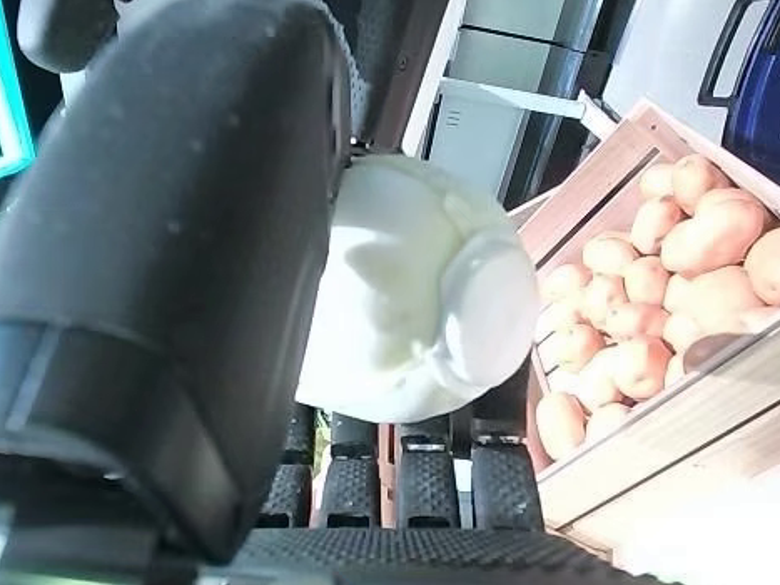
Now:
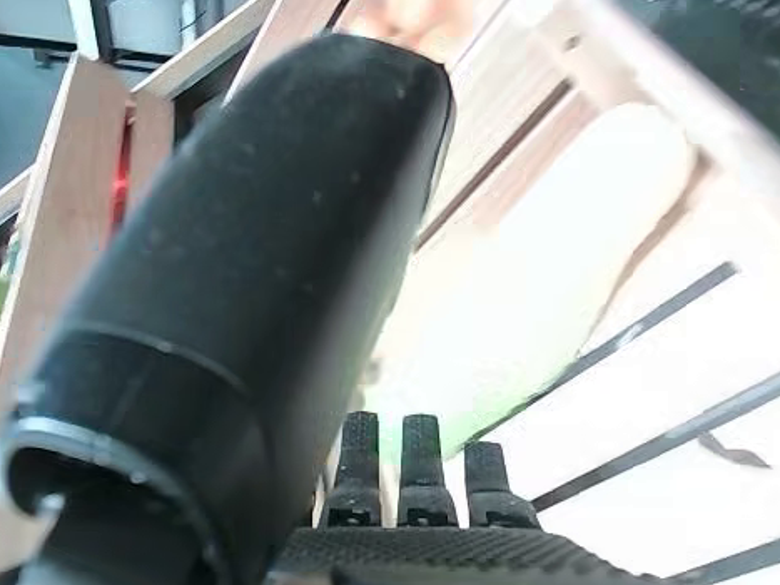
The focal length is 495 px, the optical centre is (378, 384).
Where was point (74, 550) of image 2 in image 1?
on the gripper
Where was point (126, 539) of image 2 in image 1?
on the gripper
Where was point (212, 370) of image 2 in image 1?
on the gripper
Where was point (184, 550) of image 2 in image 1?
on the gripper
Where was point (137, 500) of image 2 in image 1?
on the gripper
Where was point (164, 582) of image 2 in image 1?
on the gripper
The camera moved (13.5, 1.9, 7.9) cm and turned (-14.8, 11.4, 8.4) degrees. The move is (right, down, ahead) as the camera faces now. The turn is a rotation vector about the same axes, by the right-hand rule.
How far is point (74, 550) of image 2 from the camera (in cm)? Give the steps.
In image 1: it moves with the camera, so can't triangulate
Depth by eye ≈ 4.8 cm
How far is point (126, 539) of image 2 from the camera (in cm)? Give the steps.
In image 1: it moves with the camera, so can't triangulate
Depth by eye ≈ 4.9 cm
